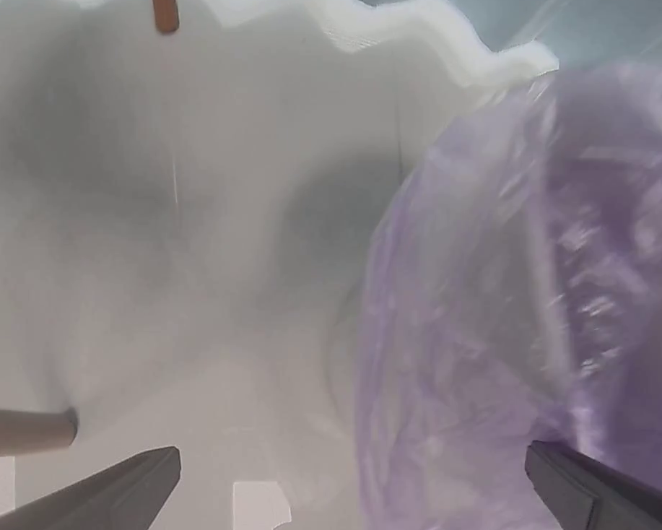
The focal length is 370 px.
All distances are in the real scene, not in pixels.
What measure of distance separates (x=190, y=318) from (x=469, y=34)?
0.558m

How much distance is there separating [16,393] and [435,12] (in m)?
0.724

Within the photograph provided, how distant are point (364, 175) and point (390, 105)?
113 mm

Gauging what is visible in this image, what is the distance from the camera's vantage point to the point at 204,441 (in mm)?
281

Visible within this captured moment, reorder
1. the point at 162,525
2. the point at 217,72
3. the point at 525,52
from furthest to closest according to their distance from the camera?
1. the point at 525,52
2. the point at 217,72
3. the point at 162,525

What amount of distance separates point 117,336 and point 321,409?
185mm

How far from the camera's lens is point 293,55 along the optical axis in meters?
0.415

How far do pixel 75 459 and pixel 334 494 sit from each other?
0.720ft

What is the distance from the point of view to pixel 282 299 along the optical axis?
0.332 meters

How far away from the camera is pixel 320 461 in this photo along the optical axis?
0.983 feet

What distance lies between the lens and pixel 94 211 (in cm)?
30.6

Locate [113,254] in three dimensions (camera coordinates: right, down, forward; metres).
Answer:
(-0.190, -0.009, 0.302)

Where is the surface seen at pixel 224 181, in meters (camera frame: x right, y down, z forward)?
(-0.102, -0.080, 0.348)

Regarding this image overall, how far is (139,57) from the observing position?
36.1 centimetres

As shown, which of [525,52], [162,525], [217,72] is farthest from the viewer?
[525,52]

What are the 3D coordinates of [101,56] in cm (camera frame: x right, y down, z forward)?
(-25.9, -23.3, 34.9)

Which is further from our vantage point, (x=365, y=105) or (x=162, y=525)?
(x=365, y=105)

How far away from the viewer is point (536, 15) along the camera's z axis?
0.412 metres

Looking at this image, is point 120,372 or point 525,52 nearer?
point 120,372

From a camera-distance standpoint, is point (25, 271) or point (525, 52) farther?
point (525, 52)

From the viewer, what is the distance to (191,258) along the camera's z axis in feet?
1.050

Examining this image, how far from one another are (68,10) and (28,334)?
395 mm

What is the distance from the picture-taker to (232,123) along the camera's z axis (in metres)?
0.368
